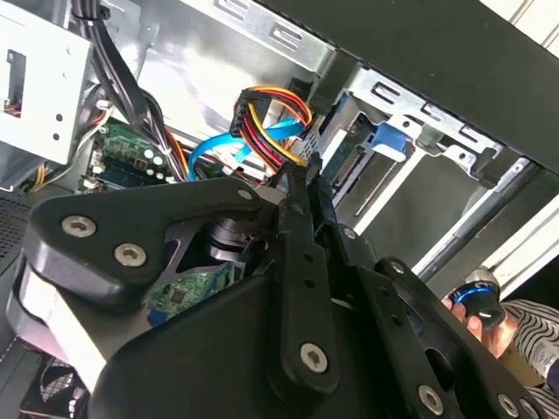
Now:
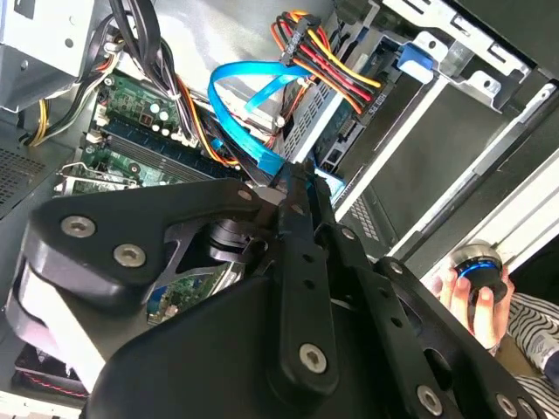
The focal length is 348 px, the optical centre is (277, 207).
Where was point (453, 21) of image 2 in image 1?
[423, 108]
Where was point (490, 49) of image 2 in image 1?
[461, 131]
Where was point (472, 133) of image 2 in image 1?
[455, 188]
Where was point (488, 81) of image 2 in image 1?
[463, 154]
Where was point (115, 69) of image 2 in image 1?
[110, 118]
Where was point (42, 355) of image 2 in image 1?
[46, 392]
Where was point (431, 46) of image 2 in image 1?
[405, 126]
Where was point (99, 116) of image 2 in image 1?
[95, 162]
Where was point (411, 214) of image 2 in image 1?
hidden
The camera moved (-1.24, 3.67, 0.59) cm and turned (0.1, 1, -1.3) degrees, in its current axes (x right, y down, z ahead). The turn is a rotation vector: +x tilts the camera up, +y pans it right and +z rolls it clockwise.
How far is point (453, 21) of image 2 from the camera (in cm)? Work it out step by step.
In image 1: (423, 108)
Lens distortion: small
With the camera's turn undone = (423, 108) rotated by (-0.1, -1, 1.3) degrees = (418, 113)
Disparity in y = 113 - 21 = 92 px
Pixels from centre = 113 - 207 = -94 px
Depth = (focal length × move down - pixels from centre × move ahead) / disparity = (348 × 3.67 - (-94) × 0.59) / 92 = (1277.16 - (-55.46)) / 92 = 1332.62 / 92 = 14.5 cm
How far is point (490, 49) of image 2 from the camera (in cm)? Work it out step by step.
In image 1: (461, 131)
Lens distortion: small
With the camera's turn undone = (461, 131) rotated by (-0.1, -1, 1.3) degrees = (455, 136)
Disparity in y = 136 - 49 = 87 px
Pixels from centre = 136 - 207 = -71 px
Depth = (focal length × move down - pixels from centre × move ahead) / disparity = (348 × 3.67 - (-71) × 0.59) / 87 = (1277.16 - (-41.89)) / 87 = 1319.05 / 87 = 15.2 cm
